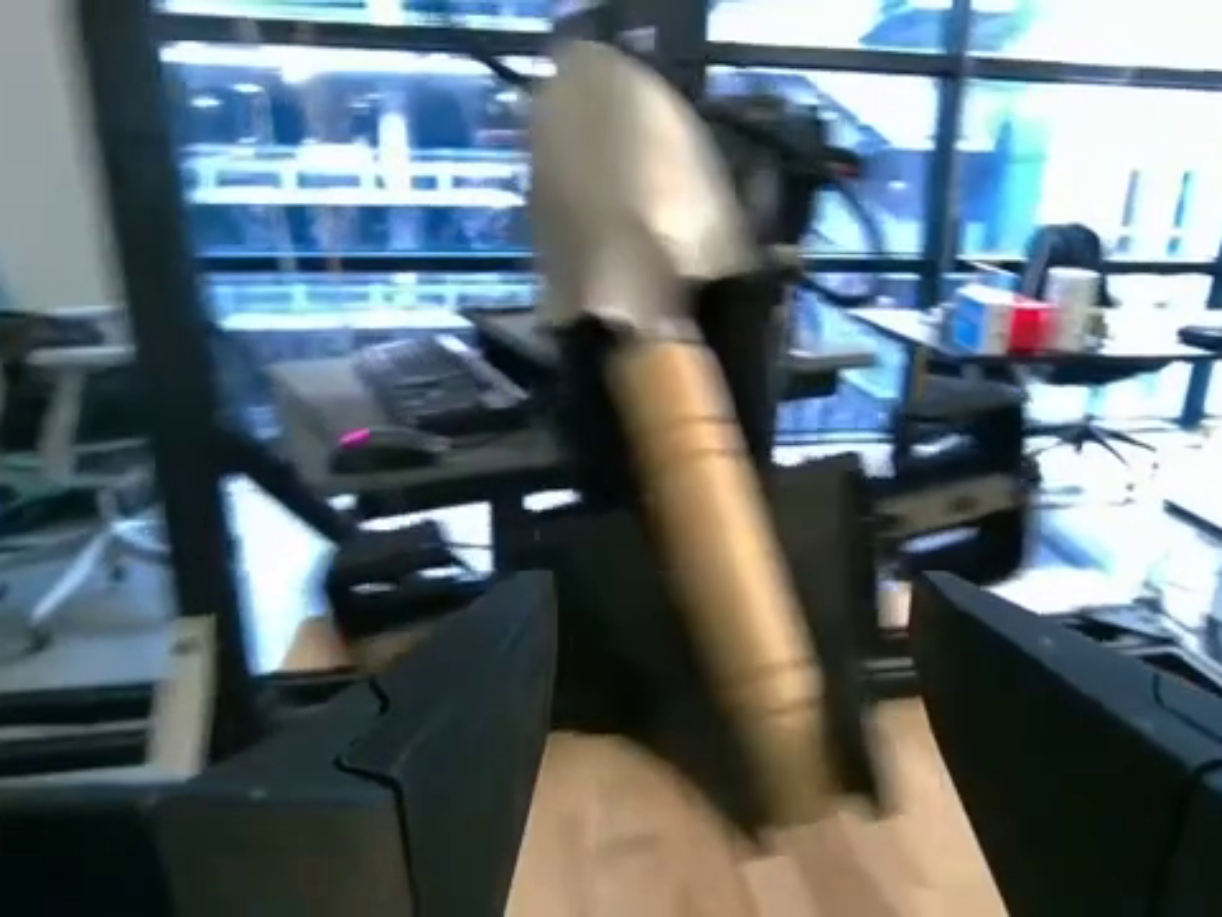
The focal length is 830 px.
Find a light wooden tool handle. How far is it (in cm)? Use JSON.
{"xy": [701, 492], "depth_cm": 15.4}
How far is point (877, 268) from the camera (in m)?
3.715
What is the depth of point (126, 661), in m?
2.175
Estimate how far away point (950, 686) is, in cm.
9.3
